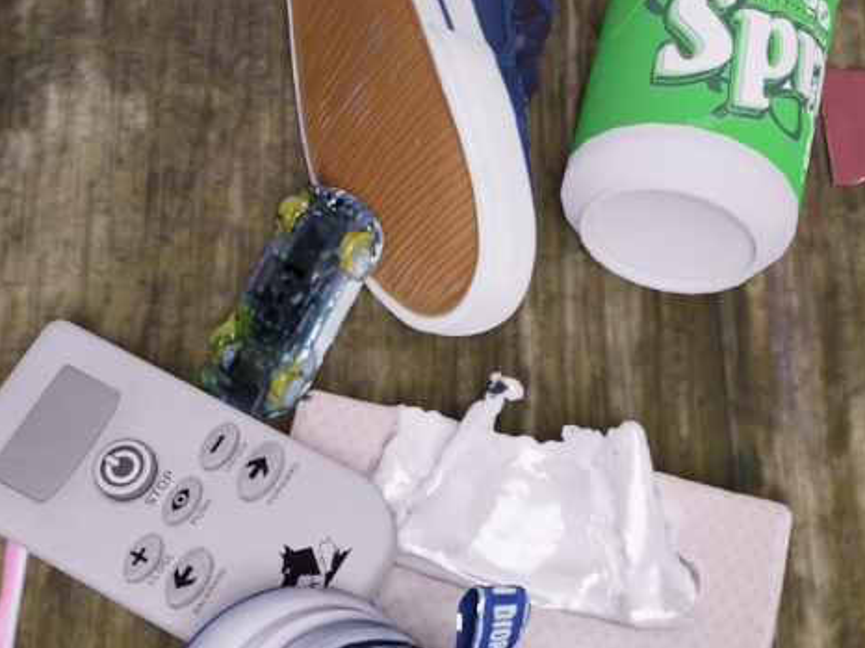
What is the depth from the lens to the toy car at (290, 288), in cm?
61.3
